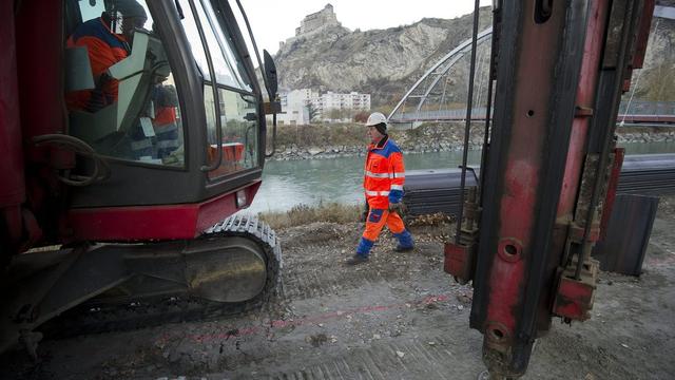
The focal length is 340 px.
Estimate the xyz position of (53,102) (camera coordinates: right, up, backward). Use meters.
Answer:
(-1.57, 0.48, -1.90)

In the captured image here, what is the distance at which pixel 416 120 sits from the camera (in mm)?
28594

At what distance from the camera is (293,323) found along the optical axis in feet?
9.27

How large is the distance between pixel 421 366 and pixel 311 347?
2.57 ft

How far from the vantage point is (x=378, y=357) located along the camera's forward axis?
239 cm

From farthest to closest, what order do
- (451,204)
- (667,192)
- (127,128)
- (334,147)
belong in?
(334,147) → (667,192) → (451,204) → (127,128)

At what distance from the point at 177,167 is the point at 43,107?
74 centimetres

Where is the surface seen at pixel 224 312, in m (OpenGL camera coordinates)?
(-0.96, -1.04, -2.89)

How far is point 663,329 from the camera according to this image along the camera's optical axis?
263cm

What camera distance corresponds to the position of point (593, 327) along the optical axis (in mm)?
2631

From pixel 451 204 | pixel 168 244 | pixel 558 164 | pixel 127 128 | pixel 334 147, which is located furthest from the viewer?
pixel 334 147

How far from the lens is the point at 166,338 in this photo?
268 centimetres

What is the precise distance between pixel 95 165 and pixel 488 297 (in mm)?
2189

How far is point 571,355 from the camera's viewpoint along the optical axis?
232cm

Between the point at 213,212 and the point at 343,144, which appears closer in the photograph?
the point at 213,212

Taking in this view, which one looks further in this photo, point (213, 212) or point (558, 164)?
point (213, 212)

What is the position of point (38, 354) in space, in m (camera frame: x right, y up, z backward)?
(-2.23, -1.22, -2.56)

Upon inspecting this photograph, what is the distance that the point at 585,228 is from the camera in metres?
1.28

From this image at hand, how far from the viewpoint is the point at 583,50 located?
1152mm

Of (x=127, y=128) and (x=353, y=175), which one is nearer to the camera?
(x=127, y=128)

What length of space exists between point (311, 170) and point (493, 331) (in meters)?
24.1

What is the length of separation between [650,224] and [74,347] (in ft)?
17.4

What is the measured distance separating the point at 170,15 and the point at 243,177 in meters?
1.19
